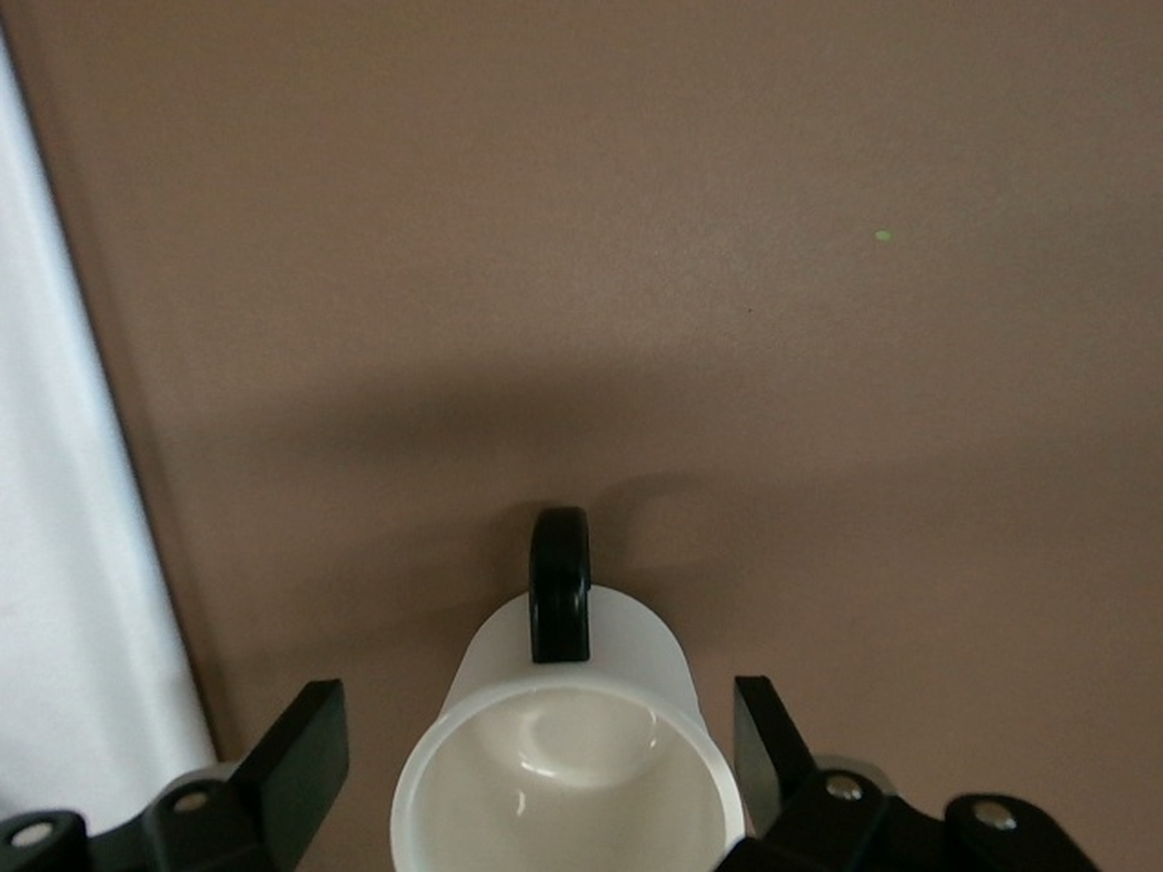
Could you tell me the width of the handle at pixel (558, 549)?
1.6 centimetres.
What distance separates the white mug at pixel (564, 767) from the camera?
27.3 centimetres.
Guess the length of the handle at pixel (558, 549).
4.8 centimetres.
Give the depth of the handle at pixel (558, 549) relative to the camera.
19.9 centimetres.
